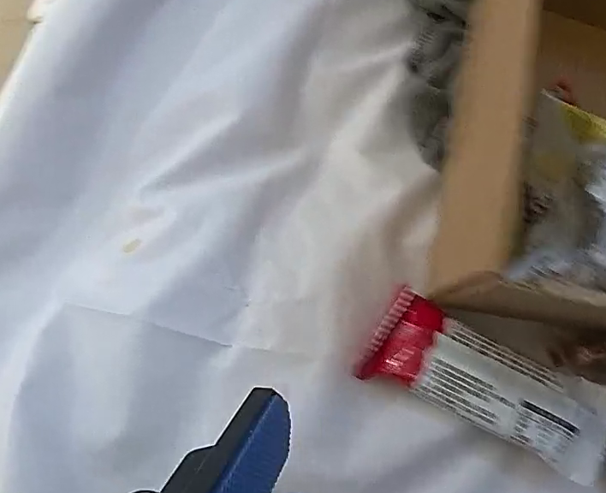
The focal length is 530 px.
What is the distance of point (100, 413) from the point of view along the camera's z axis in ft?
0.67

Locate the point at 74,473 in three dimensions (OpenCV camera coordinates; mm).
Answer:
(-103, 91, 195)

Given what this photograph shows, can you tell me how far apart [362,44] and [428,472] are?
22.4cm

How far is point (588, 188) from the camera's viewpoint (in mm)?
178

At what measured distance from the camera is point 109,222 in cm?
24.6

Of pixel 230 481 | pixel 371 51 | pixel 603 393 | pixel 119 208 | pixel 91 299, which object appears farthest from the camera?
pixel 371 51

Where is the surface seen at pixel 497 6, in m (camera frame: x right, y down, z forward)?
(0.072, -0.097, 0.185)

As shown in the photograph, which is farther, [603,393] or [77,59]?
[77,59]

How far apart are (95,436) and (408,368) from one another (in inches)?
5.32

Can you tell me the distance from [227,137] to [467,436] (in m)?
0.18

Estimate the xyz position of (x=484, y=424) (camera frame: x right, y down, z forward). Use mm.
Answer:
(67, 70, 187)

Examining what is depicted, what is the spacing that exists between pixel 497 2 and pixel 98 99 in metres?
0.21

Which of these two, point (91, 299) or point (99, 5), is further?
point (99, 5)

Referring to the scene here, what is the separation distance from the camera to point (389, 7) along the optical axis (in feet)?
0.97

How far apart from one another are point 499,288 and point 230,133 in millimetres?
165

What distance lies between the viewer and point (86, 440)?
0.657 feet

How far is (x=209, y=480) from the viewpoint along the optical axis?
0.09 m

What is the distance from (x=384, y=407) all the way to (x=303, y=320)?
49 millimetres

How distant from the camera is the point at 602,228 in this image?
17.1 centimetres

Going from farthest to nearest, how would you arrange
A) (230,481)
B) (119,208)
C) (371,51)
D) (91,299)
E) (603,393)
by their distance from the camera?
(371,51)
(119,208)
(91,299)
(603,393)
(230,481)

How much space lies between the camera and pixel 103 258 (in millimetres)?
236

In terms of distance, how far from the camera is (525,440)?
0.591 ft
